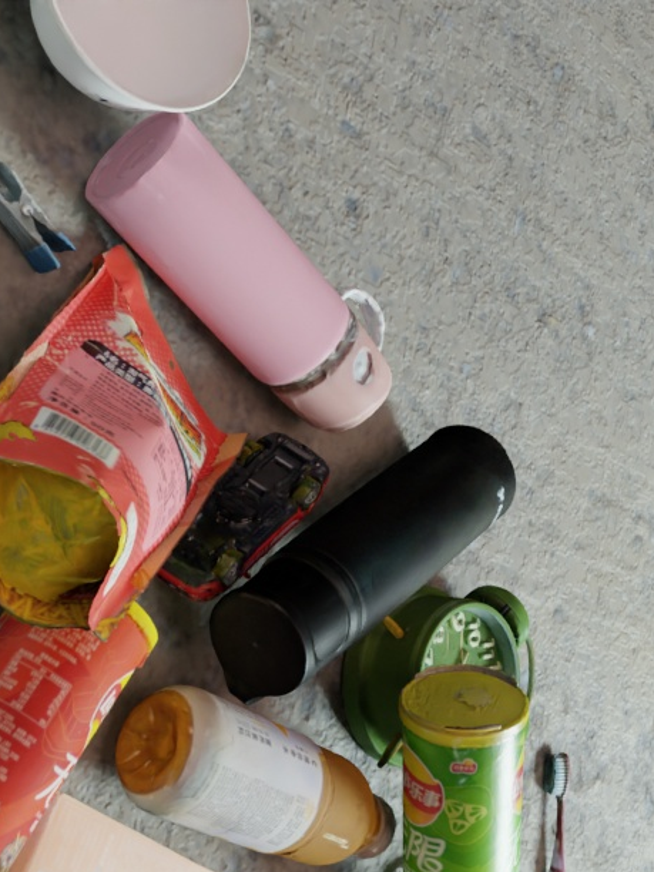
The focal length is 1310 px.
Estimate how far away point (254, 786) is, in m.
0.68
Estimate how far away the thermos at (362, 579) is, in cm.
74.4
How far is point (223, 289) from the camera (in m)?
0.67
